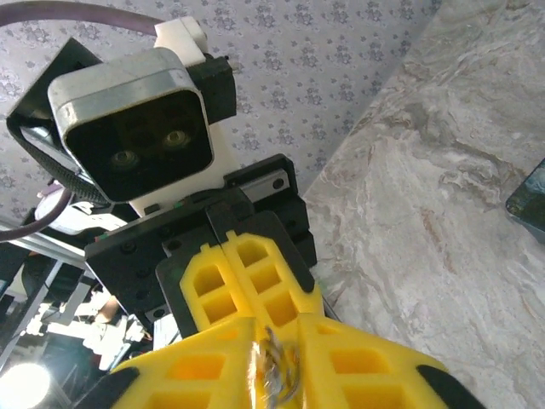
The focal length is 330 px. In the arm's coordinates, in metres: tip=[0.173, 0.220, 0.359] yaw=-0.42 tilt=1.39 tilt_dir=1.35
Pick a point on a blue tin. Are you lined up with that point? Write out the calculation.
Blue tin: at (530, 200)
Where the gripper would land if lowered straight down: below the image
Gap right in the image: about 0.076 m
Gap up in the image: about 0.195 m
Image right, in the arm's axes = (cos(yaw), sin(yaw)) = (cos(-0.42), sin(-0.42)) = (0.913, -0.408)
Image up, in the arm's axes = (-sin(yaw), cos(yaw)) = (0.408, 0.913)
Move = gap right * image right + gap up * image up = 0.076 * (0.913, -0.408) + 0.195 * (0.408, 0.913) = (0.149, 0.147) m
New position = tip + move = (0.173, 0.220) + (0.149, 0.147) = (0.322, 0.367) m
Length of the move = sqrt(0.149^2 + 0.147^2) = 0.209 m
Lined up (within 0.02 m)? 0.209 >= 0.02, so no
